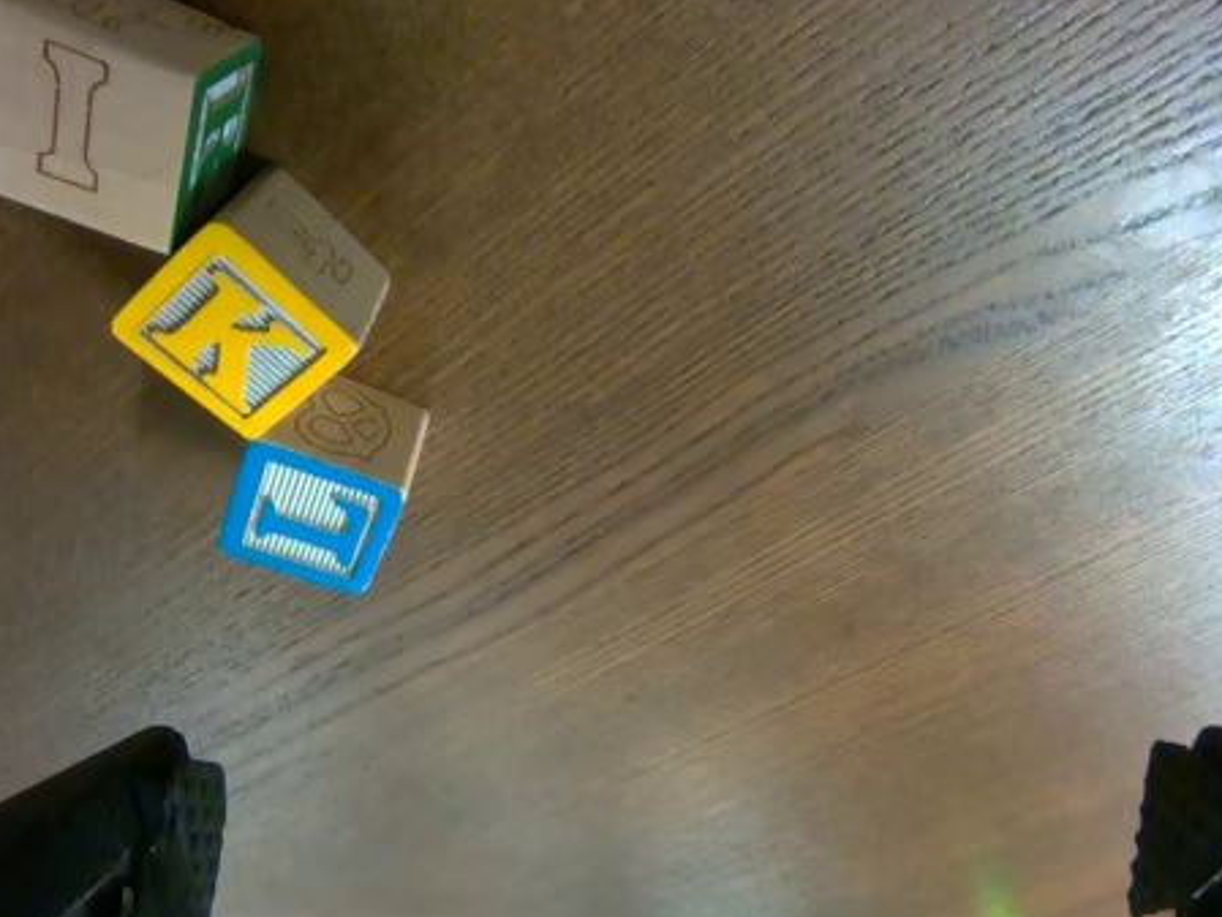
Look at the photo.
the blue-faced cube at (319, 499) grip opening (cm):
3
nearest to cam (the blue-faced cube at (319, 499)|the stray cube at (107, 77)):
stray cube
